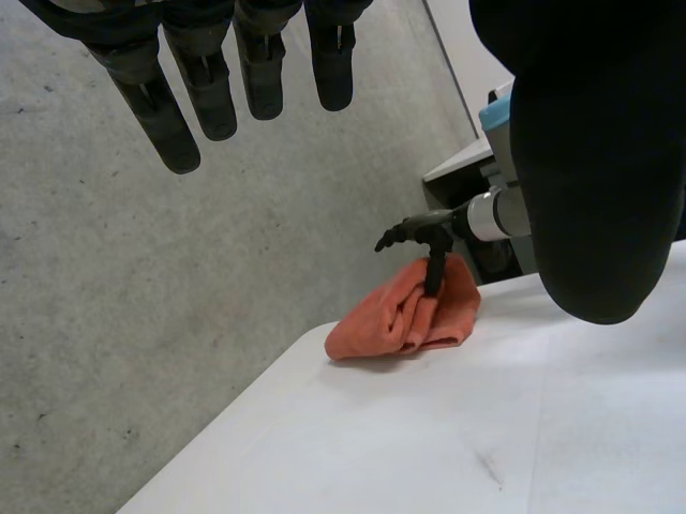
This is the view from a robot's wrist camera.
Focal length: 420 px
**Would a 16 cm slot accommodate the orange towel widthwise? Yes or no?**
yes

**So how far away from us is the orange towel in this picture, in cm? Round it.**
57

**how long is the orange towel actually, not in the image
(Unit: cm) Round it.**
21

